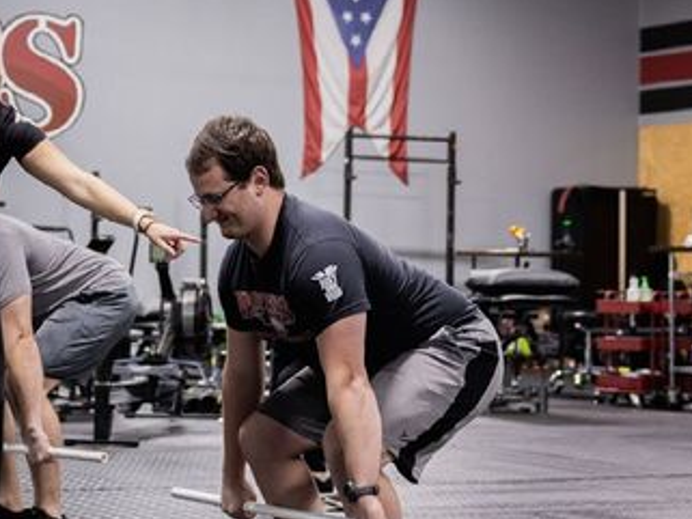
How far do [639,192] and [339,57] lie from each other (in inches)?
133

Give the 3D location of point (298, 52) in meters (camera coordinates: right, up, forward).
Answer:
(-0.45, 1.96, 17.23)

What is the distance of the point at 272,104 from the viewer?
17.1 metres

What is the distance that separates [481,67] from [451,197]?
1.79m

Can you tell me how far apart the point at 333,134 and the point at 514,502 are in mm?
11001

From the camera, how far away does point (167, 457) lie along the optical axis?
26.3 feet

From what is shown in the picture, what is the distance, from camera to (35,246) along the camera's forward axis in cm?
577

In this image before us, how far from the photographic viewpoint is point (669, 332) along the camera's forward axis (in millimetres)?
12546

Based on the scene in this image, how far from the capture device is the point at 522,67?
1827 cm

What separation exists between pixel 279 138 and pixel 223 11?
1289 mm

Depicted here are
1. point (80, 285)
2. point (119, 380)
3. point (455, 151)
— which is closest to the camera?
point (80, 285)

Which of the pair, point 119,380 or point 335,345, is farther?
point 119,380

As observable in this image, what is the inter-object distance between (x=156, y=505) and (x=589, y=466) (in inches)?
100

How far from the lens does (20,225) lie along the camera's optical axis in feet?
18.2

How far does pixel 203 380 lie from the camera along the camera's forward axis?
11.0 metres

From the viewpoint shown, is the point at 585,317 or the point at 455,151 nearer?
the point at 585,317

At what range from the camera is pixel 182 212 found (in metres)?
16.8

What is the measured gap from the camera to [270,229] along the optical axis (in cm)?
356

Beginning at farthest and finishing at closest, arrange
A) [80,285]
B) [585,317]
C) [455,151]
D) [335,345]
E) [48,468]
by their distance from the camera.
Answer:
[455,151] > [585,317] > [80,285] > [48,468] > [335,345]

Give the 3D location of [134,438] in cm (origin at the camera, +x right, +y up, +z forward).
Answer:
(-105, -89, 901)

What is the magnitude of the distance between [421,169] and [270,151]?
46.5 feet

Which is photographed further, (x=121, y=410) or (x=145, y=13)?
(x=145, y=13)

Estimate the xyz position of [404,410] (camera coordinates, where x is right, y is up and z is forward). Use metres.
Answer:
(0.12, -0.31, 3.75)
